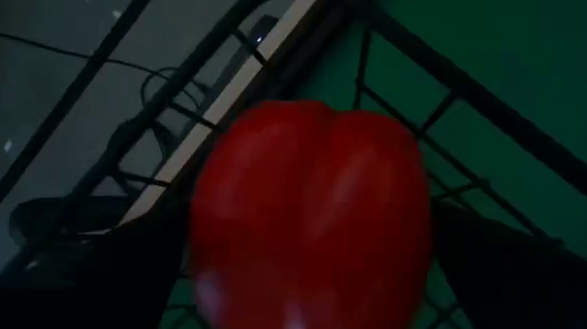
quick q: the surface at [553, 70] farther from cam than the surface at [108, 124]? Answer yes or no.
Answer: No.
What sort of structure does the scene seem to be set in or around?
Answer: A dark wire rack or basket
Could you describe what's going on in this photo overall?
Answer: A shiny red object that looks like a bell pepper fills the lower middle of a dim, blurry close-up. Dark wire bars, like those of a rack or basket, run around and behind it. Beyond them are a green surface on the right and a grey area on the left with a thin dark cable.
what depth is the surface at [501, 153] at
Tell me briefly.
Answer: Estimated at 7.0in.
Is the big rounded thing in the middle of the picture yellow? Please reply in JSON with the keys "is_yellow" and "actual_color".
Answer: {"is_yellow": false, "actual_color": "red"}
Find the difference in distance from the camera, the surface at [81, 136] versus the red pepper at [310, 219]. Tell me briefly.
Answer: It's 49.3in farther away.
